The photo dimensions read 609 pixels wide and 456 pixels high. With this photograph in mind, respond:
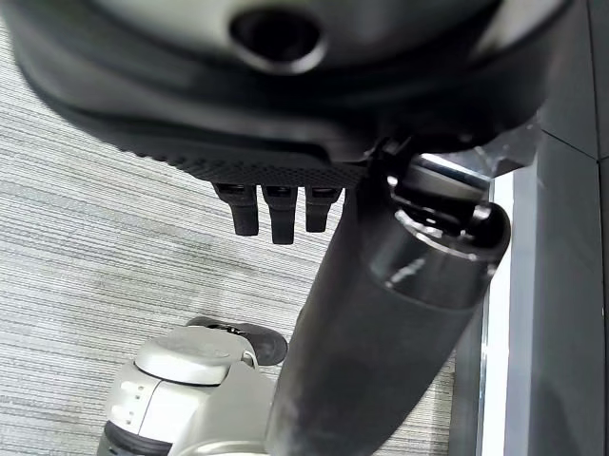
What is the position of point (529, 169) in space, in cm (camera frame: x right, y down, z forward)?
(45.7, -15.1, 62.4)

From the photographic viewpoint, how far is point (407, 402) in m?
0.10

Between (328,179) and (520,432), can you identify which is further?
(520,432)

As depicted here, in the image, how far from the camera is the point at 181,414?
0.20 meters

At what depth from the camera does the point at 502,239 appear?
3.06 inches

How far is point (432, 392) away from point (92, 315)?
0.70 m

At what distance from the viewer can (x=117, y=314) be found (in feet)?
1.64

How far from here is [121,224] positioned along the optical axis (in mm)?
516

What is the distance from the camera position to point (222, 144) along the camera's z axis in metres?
0.06

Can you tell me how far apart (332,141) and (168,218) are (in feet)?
1.82

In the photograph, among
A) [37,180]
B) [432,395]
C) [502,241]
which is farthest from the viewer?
[432,395]

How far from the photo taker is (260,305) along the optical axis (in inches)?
22.58

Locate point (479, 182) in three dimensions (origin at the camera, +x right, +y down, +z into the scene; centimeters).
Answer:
(4.2, -1.5, 7.5)

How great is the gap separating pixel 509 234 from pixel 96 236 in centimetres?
61.0

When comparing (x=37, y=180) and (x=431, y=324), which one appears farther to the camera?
(x=37, y=180)

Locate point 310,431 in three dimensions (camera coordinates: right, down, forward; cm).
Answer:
(-0.3, 7.5, 11.2)

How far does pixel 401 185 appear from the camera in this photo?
0.256 feet

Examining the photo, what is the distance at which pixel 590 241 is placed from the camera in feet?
2.18

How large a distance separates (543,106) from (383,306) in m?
0.83

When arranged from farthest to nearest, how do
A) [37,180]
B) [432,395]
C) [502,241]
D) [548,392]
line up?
[432,395], [548,392], [37,180], [502,241]

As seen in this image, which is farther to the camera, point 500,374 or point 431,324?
point 500,374

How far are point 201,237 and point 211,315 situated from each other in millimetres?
149

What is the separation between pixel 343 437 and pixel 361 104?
0.11 m
